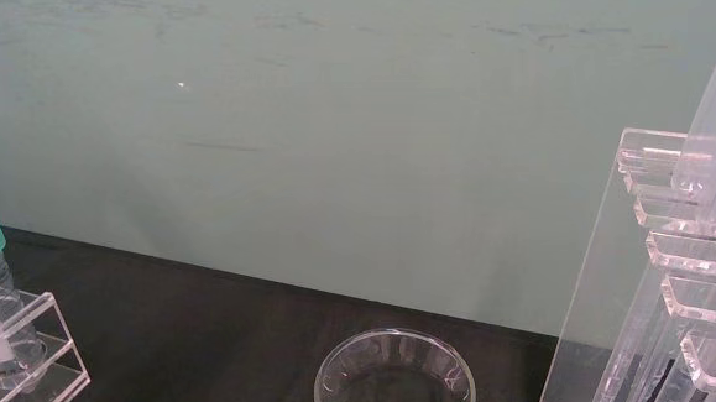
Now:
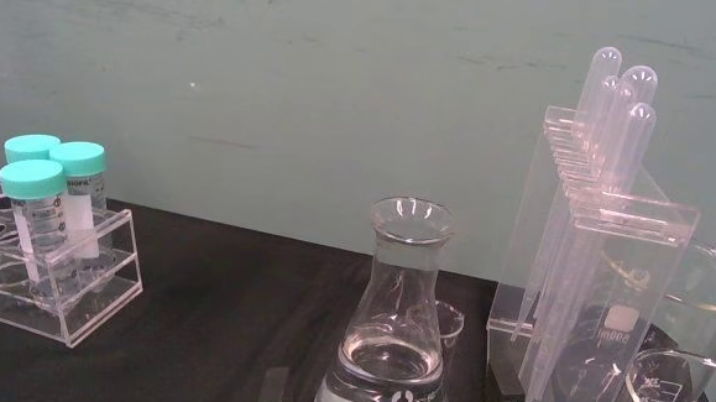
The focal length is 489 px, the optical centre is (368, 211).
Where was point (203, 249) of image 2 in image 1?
[174, 310]
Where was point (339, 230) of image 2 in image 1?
[361, 238]
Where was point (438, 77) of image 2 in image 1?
[465, 56]
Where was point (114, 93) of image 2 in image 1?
[101, 100]
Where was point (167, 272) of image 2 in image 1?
[126, 349]
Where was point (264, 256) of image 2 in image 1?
[248, 316]
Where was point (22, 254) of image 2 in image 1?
out of view
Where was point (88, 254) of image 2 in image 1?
out of view
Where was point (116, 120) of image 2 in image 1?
[108, 129]
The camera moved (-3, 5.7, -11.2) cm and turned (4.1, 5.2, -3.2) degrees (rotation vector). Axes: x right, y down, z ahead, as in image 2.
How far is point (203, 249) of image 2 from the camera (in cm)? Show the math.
Match in image 1: (174, 310)
Lens distortion: small
Without the rotation = (174, 310) rotated by (-4.1, -5.2, 3.2) degrees = (110, 339)
Parallax in x = 110 − 203 = -93 px
Pixels from centre = 110 − 368 = -258 px
Depth = (focal length × move right − pixels from centre × move ahead) ÷ parallax = (489 × (-3) − (-258) × (-11.2)) ÷ (-93) = (-1467 − 2889.6) ÷ (-93) = -4356.6 ÷ (-93) = 46.8 cm
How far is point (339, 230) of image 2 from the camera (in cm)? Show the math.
Match in image 1: (361, 238)
Lens distortion: small
Without the rotation = (361, 238) rotated by (-4.1, -5.2, 3.2) degrees = (314, 272)
Parallax in y = 272 − 230 = 42 px
Pixels from centre = 272 − 211 = 61 px
Depth = (focal length × move down − pixels from centre × move ahead) ÷ parallax = (489 × 5.7 − 61 × (-11.2)) ÷ 42 = (2787.3 − (-683.2)) ÷ 42 = 3470.5 ÷ 42 = 82.6 cm
